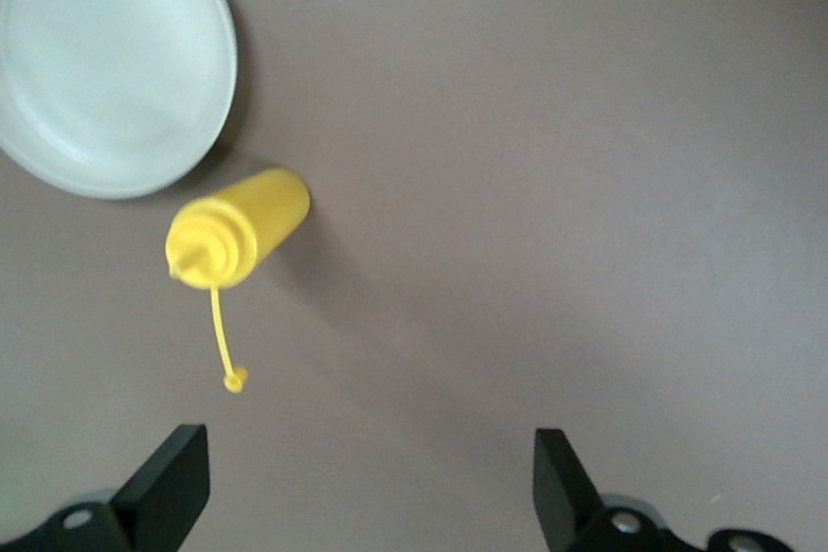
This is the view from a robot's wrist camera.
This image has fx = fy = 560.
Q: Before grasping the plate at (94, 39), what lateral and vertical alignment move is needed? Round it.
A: 0.22 m left and 0.17 m up.
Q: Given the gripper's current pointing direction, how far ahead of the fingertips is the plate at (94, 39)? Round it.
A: The plate at (94, 39) is 0.26 m ahead.
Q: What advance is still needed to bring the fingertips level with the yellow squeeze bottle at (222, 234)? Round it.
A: 0.12 m forward.
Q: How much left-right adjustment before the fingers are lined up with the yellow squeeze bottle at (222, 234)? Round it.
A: Estimate: 0.08 m left.
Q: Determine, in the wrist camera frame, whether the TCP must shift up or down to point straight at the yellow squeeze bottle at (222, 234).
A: That's a move up.
